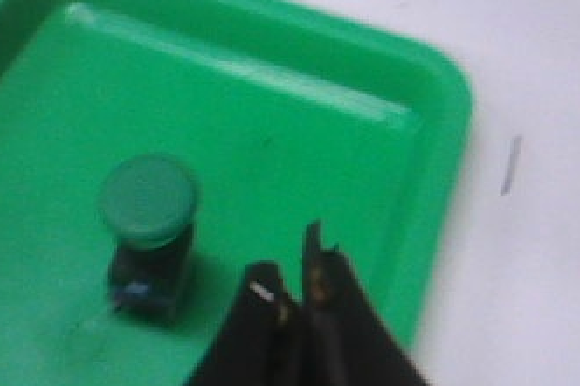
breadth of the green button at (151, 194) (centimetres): 3.7
